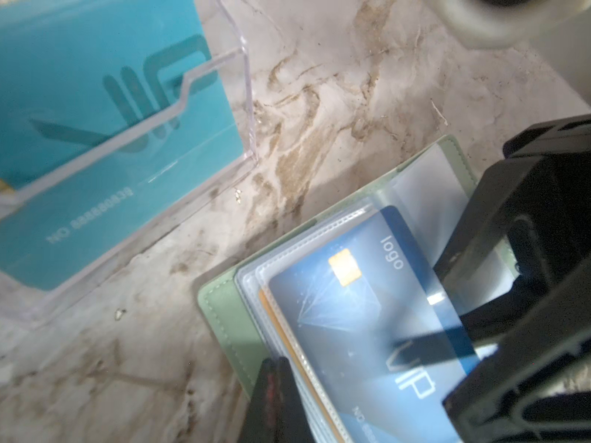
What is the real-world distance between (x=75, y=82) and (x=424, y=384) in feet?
0.46

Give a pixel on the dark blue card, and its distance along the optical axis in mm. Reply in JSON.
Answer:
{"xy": [358, 319], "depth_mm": 89}

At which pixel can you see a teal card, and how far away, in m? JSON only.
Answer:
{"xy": [78, 115], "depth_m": 0.065}

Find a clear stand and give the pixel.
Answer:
(247, 95)

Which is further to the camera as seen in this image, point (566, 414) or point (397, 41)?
point (397, 41)

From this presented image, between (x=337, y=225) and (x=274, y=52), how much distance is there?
4.15 inches

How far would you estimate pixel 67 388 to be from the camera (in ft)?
0.25

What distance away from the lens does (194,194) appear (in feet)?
0.33

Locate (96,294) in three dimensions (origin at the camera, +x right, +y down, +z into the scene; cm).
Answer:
(-7.4, 2.5, 8.5)

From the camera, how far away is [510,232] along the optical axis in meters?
0.10

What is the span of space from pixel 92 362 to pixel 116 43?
0.10 meters

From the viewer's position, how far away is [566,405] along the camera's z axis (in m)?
0.07

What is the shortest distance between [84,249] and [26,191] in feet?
0.08

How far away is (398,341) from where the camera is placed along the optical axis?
0.09 m

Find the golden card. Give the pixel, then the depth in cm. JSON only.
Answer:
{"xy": [285, 328], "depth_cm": 8.9}

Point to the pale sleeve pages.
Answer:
(419, 184)

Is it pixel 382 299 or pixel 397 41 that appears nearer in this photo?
pixel 382 299

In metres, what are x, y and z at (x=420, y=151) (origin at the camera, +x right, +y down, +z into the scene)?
(0.073, -0.038, 0.157)

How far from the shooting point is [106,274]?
0.09m

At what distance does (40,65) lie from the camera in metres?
0.06

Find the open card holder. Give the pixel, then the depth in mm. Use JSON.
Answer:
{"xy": [228, 326], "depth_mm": 95}

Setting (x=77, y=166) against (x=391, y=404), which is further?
(x=391, y=404)

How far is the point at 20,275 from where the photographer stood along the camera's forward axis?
0.07 metres
